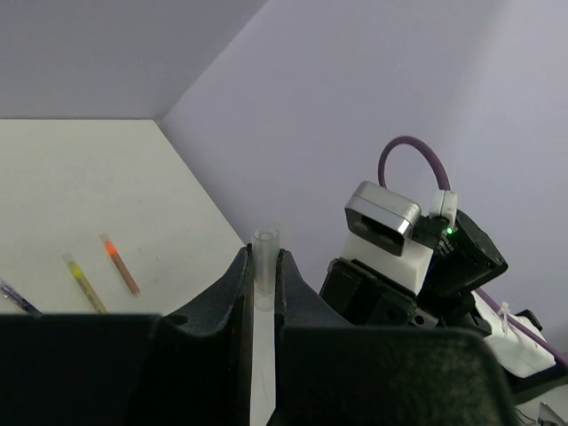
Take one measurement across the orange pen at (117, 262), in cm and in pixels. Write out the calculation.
Actual span: about 11.9 cm
Edge pixels: (102, 234), (136, 294)
Span in the image = sqrt((136 - 102)^2 + (294 - 234)^2) = 69 px
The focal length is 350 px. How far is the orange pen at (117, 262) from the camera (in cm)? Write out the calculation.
Depth = focal length * actual span / span in the image = 350 * 11.9 / 69 = 60.4 cm
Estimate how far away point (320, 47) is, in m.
0.76
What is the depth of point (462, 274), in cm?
28.9
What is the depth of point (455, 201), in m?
0.21
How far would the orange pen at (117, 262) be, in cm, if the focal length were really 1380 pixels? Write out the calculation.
Depth = focal length * actual span / span in the image = 1380 * 11.9 / 69 = 238.0 cm
